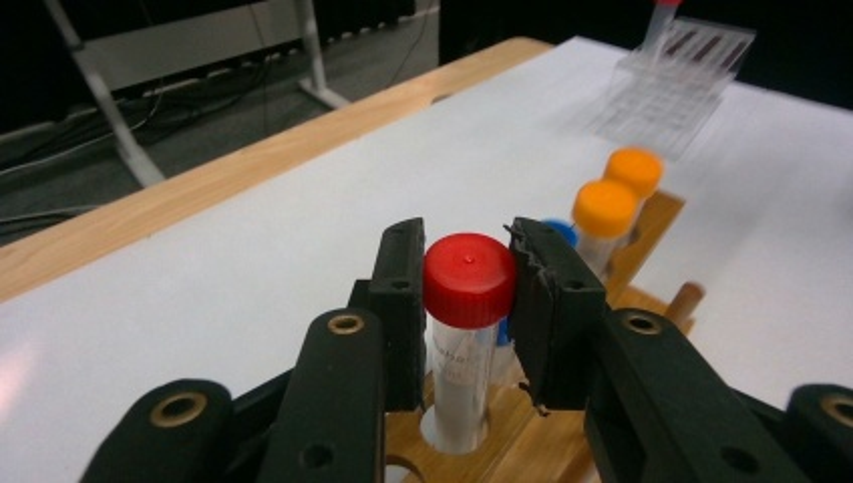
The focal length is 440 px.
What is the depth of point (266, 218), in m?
0.341
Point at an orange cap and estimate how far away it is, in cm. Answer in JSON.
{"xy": [606, 202], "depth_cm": 15.4}
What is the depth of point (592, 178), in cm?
38.1
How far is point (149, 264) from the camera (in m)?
0.305
